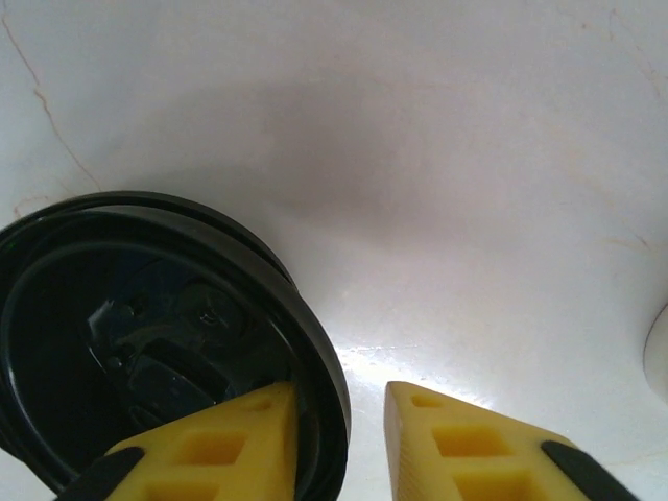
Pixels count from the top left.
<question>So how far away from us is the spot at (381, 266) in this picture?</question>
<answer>5.0 in, roughly.</answer>
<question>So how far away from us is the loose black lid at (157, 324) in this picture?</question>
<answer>4.2 in, roughly.</answer>
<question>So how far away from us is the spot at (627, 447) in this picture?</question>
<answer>6.1 in, roughly.</answer>
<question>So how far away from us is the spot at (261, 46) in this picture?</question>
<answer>4.3 in, roughly.</answer>
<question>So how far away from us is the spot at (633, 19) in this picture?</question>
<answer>4.4 in, roughly.</answer>
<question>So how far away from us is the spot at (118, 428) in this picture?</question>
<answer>4.6 in, roughly.</answer>
